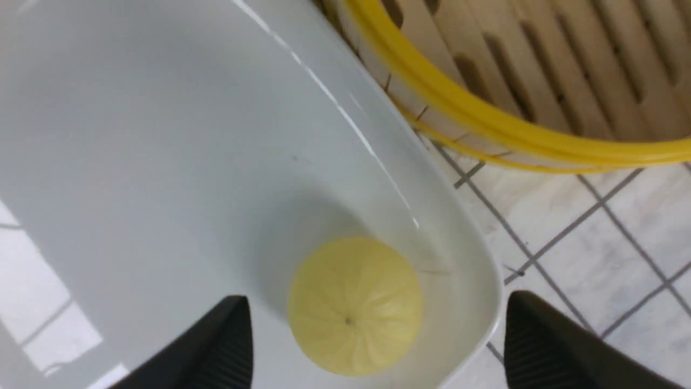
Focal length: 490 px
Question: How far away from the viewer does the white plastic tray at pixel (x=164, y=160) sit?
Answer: 22.3 cm

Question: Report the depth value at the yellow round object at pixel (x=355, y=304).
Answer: 18.4 cm

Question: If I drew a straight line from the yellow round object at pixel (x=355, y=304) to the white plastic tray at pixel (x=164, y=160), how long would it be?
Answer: 11.1 cm

